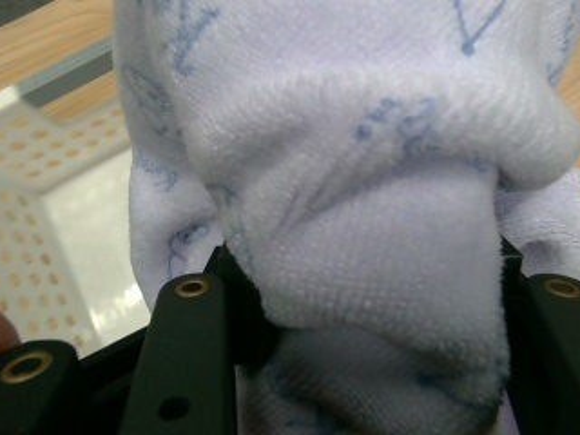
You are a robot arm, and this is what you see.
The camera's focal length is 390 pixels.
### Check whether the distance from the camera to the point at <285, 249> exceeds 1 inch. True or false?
true

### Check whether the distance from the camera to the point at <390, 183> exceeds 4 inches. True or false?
false

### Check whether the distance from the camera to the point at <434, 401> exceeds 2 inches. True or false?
true

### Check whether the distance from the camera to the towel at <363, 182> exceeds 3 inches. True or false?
false

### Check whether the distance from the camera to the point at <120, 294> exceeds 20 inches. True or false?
false

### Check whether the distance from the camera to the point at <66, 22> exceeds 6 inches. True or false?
true

